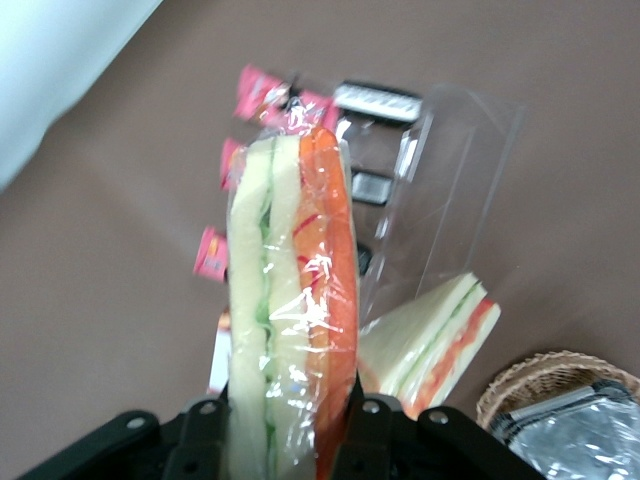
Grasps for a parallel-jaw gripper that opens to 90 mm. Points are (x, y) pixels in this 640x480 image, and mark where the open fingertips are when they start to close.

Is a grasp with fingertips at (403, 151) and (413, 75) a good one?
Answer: Yes

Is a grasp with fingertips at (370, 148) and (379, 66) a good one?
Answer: Yes

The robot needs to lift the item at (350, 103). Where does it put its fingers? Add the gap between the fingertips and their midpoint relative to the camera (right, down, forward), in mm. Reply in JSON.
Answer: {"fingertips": [[369, 136], [382, 79]], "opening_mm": 54, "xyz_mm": [50, -128, 372]}

